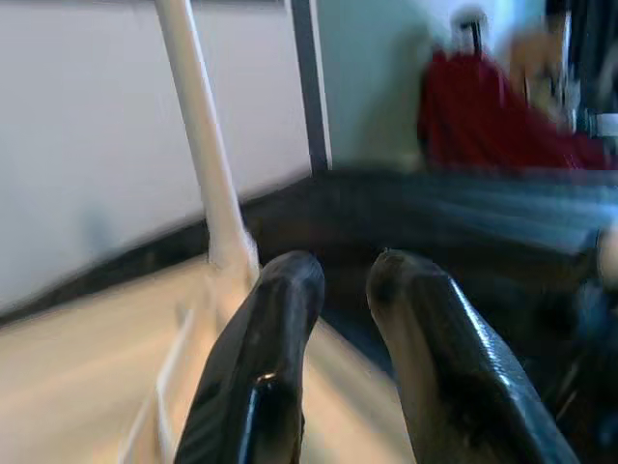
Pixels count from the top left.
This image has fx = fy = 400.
Give me the range from the camera to pixel (123,254).
Answer:
22.1 inches
Checking: how far is pixel (434,278) from my camera right now?
Answer:
2.9 inches
how about pixel (441,331), is it farther than 1 inch from the camera
(yes/no)
Answer:
Yes
Guess how far pixel (403,258) is from the lens.
Answer:
3.5 inches
I want to know how far pixel (277,141) is from the camera.
Answer:
31.9 inches
Along the viewing direction, how far away is pixel (145,235)?
Answer:
23.2 inches
